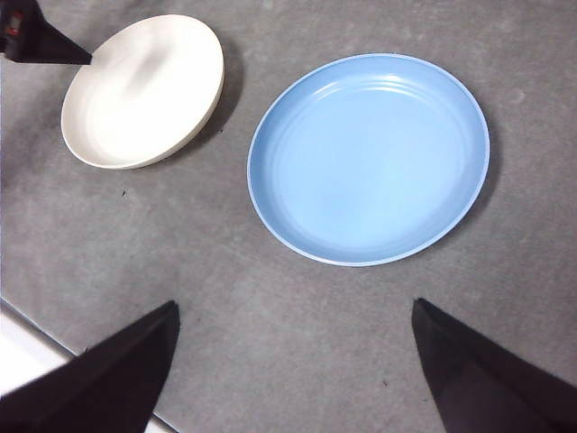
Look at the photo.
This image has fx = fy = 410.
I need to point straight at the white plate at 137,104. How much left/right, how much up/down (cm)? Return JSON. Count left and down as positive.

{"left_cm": 17.9, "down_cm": -2.2}

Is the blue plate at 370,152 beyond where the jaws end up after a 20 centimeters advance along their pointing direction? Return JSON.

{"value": true}

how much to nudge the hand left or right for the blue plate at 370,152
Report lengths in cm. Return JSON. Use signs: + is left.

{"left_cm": -6.6}

